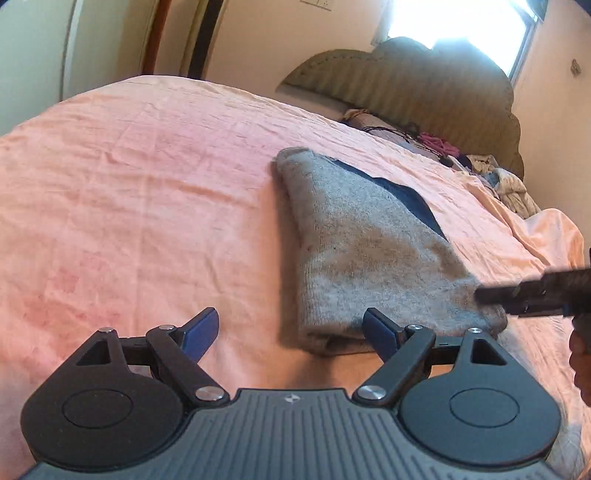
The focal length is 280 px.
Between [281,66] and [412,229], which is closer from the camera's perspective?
[412,229]

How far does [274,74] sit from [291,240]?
134.2 cm

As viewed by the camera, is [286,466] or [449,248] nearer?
[286,466]

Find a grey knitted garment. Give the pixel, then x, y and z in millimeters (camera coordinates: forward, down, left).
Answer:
(369, 251), at (213, 5, -61)

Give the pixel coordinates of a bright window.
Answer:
(461, 22)

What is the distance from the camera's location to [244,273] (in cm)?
19.0

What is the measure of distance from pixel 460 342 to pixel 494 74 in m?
2.048

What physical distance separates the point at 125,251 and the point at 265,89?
140.0 centimetres

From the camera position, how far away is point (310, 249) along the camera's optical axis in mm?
189

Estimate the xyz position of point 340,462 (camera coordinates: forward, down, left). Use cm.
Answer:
(3.9, 4.1, -0.9)

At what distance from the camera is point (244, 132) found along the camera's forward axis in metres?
0.410

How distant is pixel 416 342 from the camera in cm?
8.4

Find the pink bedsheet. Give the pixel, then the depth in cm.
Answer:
[147,184], 22.5 cm

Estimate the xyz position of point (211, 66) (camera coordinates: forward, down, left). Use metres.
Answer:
(1.160, -0.923, 0.415)

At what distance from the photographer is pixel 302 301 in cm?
16.3

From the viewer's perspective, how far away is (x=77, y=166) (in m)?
0.207

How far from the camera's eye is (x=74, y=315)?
116 mm

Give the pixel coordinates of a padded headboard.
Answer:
(424, 85)

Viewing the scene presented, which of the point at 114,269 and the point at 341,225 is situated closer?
the point at 114,269

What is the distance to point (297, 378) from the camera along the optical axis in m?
0.144

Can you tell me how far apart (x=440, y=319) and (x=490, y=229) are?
17.58 inches
